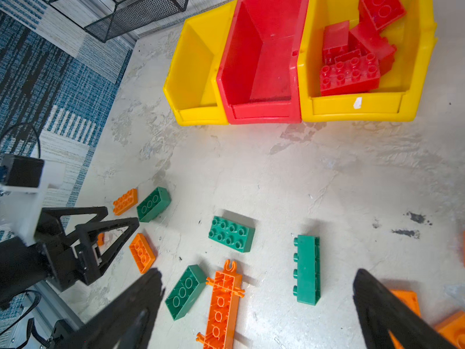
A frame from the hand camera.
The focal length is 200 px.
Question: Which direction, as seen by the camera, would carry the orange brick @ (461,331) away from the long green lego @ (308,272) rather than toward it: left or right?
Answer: Right.

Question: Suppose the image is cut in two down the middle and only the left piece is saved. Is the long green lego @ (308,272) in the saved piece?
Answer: No.

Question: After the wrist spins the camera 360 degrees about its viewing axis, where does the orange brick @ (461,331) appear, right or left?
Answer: Right.

